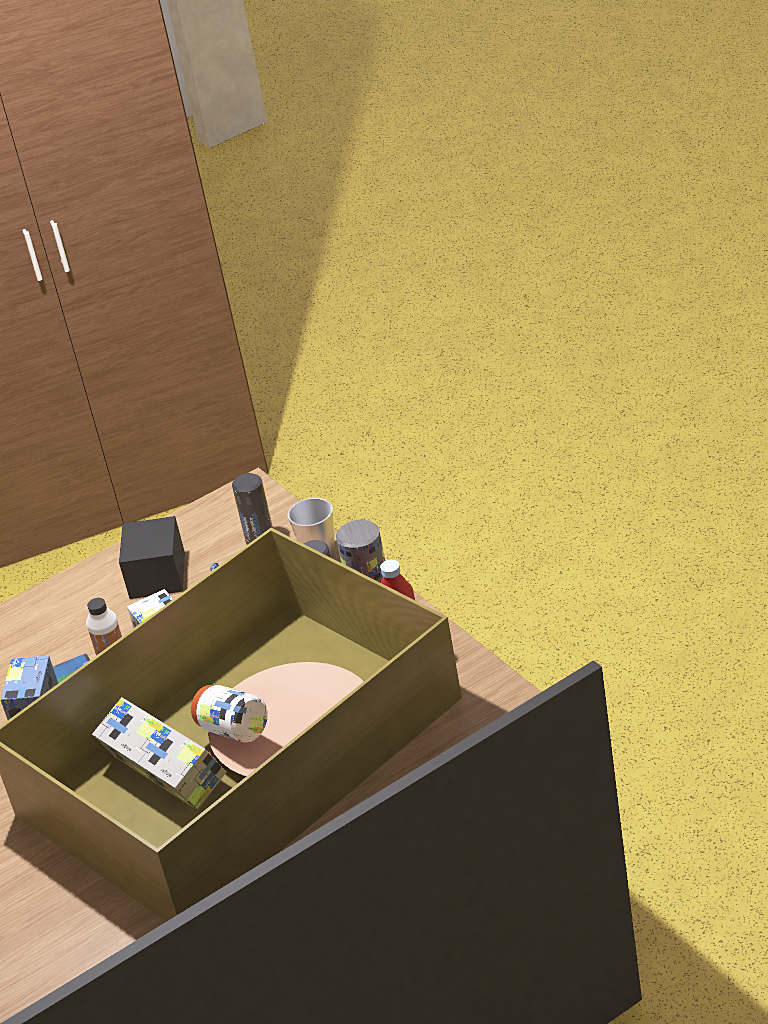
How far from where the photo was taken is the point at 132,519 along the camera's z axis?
16.105 feet

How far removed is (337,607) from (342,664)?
9.4cm

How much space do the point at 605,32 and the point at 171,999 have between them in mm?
4325

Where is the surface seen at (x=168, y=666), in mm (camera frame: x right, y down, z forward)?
(-348, 250, 3438)

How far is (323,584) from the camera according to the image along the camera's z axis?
3.476 m

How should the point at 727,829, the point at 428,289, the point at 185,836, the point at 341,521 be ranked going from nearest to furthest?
the point at 185,836 → the point at 727,829 → the point at 341,521 → the point at 428,289

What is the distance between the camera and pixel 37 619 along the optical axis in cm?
368.7

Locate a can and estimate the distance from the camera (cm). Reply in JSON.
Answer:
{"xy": [361, 547], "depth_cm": 353.9}

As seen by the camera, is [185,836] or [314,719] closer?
[185,836]

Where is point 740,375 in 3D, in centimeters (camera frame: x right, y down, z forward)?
(83.9, -32.1, 501.2)

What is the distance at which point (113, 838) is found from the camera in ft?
10.020

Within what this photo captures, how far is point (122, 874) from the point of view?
10.197 ft

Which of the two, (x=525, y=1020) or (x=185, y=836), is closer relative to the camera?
(x=185, y=836)

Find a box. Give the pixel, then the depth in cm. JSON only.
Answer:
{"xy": [159, 753], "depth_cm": 324.5}

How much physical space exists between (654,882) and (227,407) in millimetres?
1599

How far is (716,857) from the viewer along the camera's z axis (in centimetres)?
384.2

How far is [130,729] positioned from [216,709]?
0.138 meters

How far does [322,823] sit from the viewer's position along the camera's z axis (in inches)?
125.75

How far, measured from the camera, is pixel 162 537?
3.678 meters
